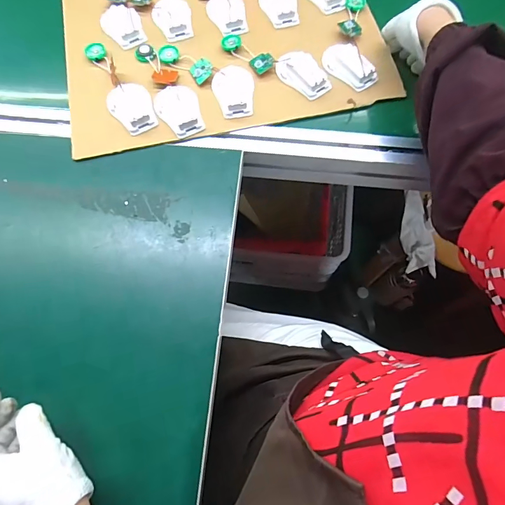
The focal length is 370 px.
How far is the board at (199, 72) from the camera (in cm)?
49.4
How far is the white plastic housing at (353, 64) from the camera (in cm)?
49.4
